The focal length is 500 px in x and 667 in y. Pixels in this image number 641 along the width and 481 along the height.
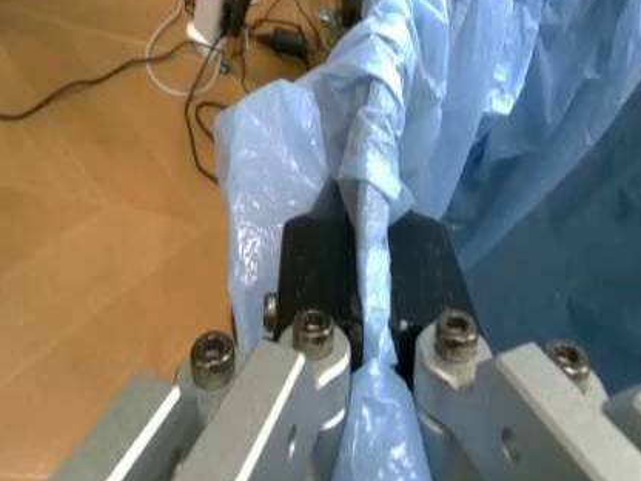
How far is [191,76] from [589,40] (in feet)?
3.781

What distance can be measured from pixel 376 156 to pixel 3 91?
115.2cm

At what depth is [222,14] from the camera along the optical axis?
1188 mm

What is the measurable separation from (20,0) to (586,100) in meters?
1.320

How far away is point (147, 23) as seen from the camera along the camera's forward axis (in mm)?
1238

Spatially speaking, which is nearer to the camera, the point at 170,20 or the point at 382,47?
the point at 382,47

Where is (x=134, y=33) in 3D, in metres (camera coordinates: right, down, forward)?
(-0.460, -0.386, 1.209)

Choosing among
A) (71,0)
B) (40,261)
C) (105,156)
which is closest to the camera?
(40,261)

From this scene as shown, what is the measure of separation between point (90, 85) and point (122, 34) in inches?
6.18

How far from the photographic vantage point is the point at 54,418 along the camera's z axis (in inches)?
30.73

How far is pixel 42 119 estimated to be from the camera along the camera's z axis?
1.016 meters

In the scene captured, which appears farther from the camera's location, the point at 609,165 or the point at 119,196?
the point at 119,196

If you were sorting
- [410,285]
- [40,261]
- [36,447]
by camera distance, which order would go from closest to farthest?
[410,285], [36,447], [40,261]

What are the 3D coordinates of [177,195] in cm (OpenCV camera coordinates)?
(-29.8, -7.2, 103.9)

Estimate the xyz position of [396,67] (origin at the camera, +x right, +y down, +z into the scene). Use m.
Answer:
(0.017, -0.029, 0.111)

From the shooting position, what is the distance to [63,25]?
3.762 ft

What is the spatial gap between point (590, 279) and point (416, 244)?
124 millimetres

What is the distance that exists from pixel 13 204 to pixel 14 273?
0.116 m

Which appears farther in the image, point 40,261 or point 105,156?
point 105,156

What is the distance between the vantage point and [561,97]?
166 mm

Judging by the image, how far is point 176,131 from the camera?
111.1 centimetres

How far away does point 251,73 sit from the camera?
1.276m

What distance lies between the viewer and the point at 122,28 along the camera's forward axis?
3.947ft
